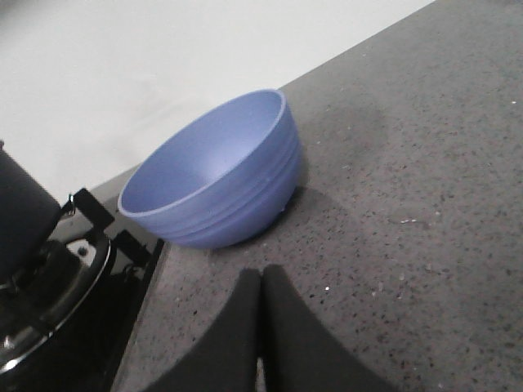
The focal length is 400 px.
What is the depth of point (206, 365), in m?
0.068
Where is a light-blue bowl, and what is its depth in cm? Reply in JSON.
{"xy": [215, 185], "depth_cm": 23.2}
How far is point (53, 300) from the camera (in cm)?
36.0
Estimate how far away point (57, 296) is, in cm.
36.3
